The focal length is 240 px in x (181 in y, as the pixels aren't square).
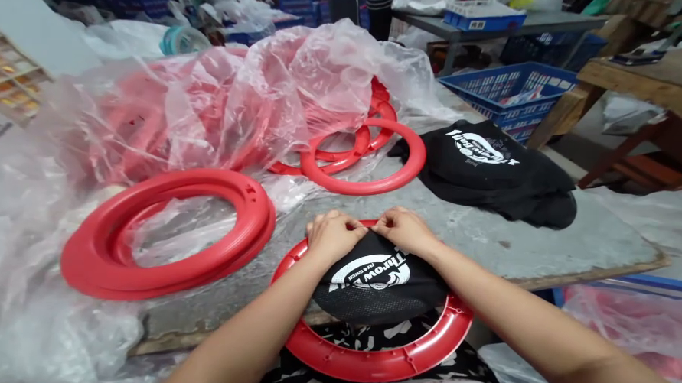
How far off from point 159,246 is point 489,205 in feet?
2.005

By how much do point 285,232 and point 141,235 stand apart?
0.257 meters

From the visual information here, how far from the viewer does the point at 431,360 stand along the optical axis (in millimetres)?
259

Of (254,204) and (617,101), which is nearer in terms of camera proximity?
(254,204)

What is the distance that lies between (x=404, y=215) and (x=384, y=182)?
0.175 m

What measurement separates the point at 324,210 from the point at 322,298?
0.224m

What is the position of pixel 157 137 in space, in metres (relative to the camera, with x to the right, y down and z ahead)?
(-0.363, -0.139, 0.544)

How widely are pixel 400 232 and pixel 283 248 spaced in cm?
21.9

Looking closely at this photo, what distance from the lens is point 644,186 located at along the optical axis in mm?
959

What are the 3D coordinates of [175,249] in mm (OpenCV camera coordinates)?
(-293, 140, 447)

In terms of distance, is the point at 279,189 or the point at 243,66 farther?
the point at 243,66

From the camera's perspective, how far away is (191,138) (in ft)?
1.716

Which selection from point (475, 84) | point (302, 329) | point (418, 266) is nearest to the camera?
point (302, 329)

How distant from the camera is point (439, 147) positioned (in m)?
0.528

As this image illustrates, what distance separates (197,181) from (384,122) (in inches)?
17.87

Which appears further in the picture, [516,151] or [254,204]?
[516,151]

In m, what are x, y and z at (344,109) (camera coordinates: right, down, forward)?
(0.013, -0.265, 0.641)

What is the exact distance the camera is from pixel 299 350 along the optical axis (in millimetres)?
279

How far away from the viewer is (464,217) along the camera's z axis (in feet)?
1.446

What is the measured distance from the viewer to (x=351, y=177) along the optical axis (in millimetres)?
565

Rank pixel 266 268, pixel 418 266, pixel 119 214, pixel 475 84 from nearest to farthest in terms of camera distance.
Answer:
1. pixel 418 266
2. pixel 266 268
3. pixel 119 214
4. pixel 475 84

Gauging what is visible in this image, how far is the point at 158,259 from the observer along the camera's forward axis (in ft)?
1.447

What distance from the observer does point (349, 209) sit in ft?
1.628
